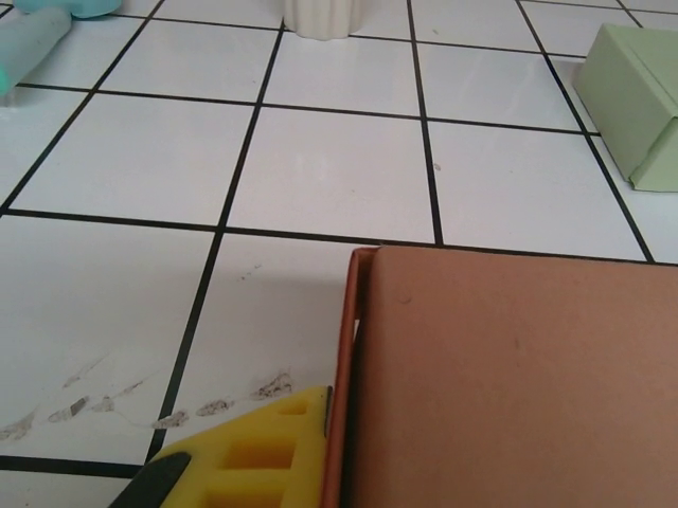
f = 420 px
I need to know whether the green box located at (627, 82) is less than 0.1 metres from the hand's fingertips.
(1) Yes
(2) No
2
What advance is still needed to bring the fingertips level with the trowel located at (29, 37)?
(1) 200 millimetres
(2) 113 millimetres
1
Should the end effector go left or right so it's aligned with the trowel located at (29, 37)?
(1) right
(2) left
2
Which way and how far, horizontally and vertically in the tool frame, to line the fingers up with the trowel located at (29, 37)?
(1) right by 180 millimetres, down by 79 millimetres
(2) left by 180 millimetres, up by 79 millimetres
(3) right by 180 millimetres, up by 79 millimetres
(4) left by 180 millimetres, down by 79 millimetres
2
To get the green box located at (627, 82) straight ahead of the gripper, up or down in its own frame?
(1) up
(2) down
1
